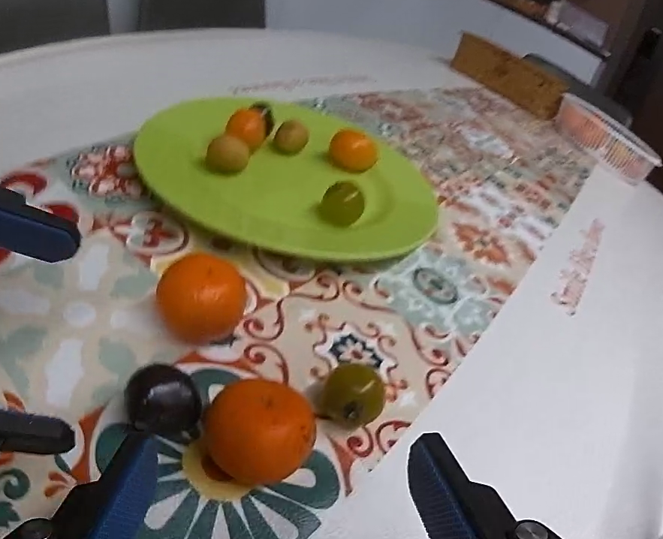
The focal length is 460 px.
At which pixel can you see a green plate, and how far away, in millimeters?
[397, 239], 280 millimeters

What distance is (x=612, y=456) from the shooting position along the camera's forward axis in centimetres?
22.7

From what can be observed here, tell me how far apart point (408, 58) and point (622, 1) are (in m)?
1.499

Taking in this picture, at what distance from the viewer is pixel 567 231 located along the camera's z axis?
0.448m

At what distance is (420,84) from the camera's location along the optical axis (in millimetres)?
725

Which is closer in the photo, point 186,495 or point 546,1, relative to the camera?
point 186,495

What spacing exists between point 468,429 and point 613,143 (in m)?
0.842

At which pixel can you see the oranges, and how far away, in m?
(200,298), 0.184 m

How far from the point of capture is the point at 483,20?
5.572ft

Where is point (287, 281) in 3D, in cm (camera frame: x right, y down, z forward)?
(-2.4, 0.7, 25.1)

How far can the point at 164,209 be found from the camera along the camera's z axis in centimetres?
26.6

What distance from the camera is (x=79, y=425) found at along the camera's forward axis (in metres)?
0.151

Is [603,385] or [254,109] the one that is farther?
[254,109]

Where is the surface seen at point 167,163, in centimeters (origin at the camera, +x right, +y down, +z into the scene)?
(-10.5, -7.1, 28.3)

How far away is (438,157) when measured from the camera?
1.551 feet

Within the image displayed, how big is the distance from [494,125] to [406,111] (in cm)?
19.5

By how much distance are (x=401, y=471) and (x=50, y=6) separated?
3.229 ft

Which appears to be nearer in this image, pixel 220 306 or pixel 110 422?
pixel 110 422

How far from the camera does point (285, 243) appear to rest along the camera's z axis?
0.242 metres
